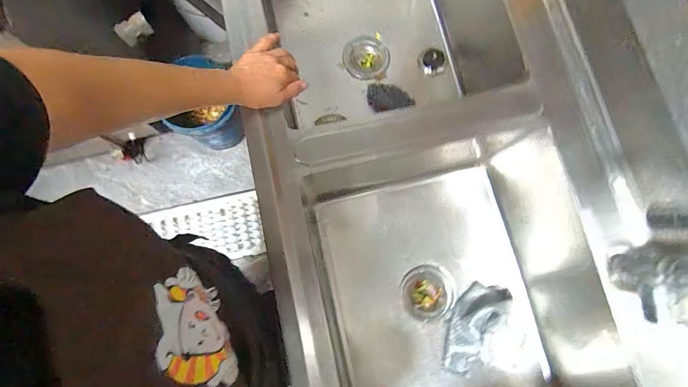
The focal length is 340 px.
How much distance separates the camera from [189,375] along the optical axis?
24.3 centimetres

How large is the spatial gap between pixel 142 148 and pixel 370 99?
0.935m

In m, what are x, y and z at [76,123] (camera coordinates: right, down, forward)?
(-0.276, -0.072, 0.348)

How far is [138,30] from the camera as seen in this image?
97.0 cm

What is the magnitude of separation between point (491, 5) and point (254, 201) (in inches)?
37.36

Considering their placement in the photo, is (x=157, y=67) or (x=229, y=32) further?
(x=229, y=32)

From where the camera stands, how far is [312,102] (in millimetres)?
800

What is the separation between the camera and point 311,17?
0.839 meters

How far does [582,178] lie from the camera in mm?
558

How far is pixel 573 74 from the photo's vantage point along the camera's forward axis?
1.701 feet

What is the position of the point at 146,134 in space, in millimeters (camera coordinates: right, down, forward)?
(-691, -208, 1180)

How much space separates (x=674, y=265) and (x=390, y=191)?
456mm

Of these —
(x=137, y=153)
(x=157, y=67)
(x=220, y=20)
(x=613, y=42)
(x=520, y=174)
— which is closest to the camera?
(x=157, y=67)

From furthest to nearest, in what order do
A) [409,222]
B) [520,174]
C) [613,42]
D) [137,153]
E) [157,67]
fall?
[137,153] > [409,222] > [520,174] > [613,42] > [157,67]

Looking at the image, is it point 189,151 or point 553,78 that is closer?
point 553,78

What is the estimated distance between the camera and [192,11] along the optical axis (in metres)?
1.107

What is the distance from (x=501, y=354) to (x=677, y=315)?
30.5cm

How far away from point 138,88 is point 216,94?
0.095 meters

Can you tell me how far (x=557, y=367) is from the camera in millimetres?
640

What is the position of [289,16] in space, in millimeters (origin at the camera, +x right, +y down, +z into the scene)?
(-134, -437, 832)

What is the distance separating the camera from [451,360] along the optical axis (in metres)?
0.685

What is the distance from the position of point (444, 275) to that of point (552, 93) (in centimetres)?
39.9

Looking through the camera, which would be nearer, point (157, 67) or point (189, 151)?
point (157, 67)
